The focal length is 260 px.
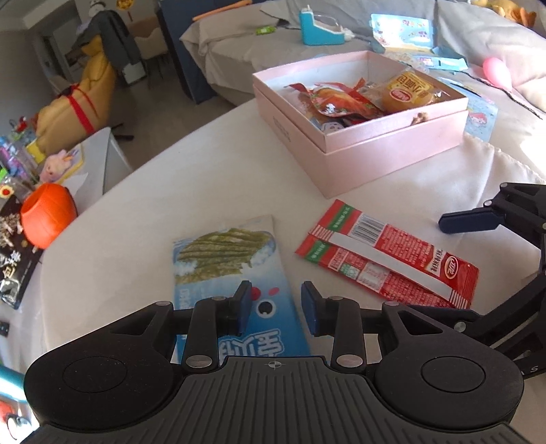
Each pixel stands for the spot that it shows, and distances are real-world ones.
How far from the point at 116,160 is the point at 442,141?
3.142ft

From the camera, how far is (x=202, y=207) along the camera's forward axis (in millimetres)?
253

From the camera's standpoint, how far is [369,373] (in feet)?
0.19

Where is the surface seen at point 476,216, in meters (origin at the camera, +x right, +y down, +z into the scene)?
(0.156, -0.007, 0.152)

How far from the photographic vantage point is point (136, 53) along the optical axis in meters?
1.28

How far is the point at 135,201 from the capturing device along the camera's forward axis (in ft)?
0.93

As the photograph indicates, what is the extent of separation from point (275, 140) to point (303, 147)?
83mm

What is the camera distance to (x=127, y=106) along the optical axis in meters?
2.25

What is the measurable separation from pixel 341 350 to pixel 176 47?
1934 millimetres

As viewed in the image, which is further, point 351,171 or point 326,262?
point 351,171

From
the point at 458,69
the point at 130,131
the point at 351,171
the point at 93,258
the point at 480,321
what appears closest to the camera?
the point at 480,321

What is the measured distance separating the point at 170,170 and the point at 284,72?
0.21m

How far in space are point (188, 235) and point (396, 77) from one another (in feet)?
0.96

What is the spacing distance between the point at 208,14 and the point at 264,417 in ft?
6.12

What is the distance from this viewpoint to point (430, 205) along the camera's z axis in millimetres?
203

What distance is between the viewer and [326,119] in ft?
0.82

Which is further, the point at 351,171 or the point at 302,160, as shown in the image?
the point at 302,160

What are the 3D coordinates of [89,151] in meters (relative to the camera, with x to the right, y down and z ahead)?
(-0.693, -0.276, 0.743)

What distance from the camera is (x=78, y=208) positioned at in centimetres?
52.2

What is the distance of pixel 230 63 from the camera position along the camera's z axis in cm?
108.8

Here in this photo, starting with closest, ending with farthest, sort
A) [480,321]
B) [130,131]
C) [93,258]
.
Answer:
[480,321] < [93,258] < [130,131]

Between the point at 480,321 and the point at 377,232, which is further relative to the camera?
the point at 377,232

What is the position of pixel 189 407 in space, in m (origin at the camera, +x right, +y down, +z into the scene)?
(-0.018, 0.040, 0.043)
